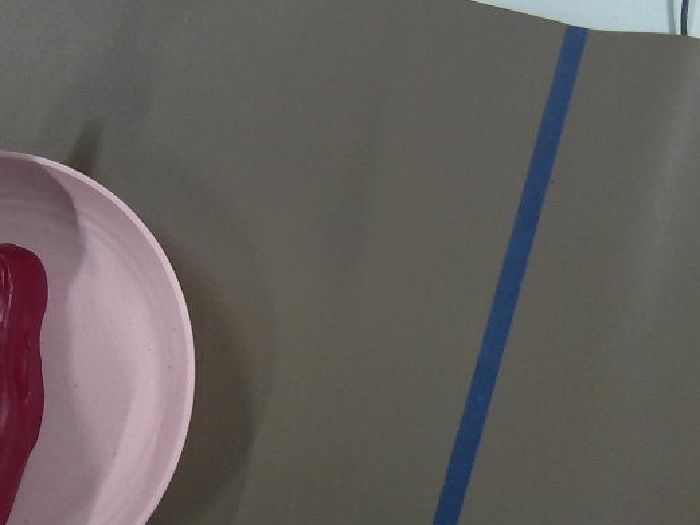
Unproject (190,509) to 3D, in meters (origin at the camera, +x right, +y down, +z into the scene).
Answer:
(-0.070, 0.109, 0.267)

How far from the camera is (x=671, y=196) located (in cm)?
28.6

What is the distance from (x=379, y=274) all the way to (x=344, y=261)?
0.02m

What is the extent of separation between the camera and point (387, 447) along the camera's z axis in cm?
27.0

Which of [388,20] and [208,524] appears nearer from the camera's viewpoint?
[208,524]

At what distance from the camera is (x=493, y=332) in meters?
0.28

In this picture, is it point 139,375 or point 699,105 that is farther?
point 699,105

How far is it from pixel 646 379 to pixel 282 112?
203 mm

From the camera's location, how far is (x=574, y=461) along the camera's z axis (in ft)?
0.88

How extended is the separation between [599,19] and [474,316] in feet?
0.56

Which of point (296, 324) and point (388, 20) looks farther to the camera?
point (388, 20)

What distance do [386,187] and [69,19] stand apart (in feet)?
0.60

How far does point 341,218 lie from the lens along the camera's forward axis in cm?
29.0

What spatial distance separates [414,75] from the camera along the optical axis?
0.30 meters

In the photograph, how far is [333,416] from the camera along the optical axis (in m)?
0.27

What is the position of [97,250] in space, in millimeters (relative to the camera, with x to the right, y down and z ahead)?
(-116, -6, 283)

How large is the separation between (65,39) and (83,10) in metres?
0.02

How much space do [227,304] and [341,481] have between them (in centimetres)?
9.4

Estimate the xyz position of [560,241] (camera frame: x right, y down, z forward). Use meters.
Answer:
(0.094, -0.009, 0.284)

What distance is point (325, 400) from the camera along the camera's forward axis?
274mm

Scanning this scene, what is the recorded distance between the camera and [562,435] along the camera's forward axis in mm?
269
